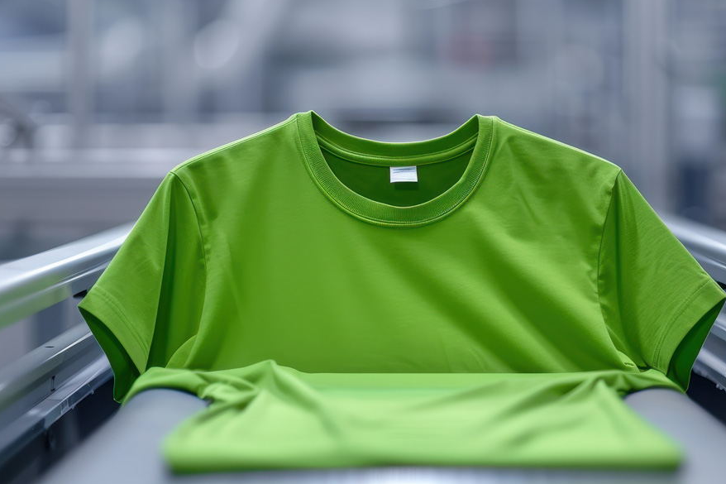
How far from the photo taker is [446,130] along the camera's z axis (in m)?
2.72

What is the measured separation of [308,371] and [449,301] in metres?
0.21

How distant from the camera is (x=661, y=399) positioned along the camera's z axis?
0.81m

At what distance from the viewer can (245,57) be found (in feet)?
13.0

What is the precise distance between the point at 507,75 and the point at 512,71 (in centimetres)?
10

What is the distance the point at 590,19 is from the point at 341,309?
1983mm

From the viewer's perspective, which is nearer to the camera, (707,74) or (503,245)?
(503,245)

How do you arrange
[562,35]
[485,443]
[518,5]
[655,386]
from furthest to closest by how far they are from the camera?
[518,5]
[562,35]
[655,386]
[485,443]

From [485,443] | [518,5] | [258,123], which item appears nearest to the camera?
[485,443]

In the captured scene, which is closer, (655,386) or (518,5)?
(655,386)

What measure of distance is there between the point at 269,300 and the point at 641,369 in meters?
0.51

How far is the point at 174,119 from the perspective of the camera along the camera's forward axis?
3.28 metres

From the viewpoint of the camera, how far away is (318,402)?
762mm

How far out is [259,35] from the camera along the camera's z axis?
3.94 metres

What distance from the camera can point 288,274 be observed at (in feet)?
3.19

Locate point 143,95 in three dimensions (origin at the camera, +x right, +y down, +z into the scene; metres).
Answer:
(-1.32, -0.88, 4.37)

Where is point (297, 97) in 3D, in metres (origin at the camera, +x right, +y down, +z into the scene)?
(-0.41, -0.90, 4.45)

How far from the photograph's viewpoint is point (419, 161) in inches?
40.8

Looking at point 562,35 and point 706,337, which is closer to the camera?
point 706,337

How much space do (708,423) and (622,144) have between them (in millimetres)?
1201

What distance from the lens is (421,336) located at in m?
0.95

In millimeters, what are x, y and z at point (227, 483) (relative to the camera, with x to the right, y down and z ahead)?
(-124, 222, 661)

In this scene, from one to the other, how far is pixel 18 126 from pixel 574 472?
179cm
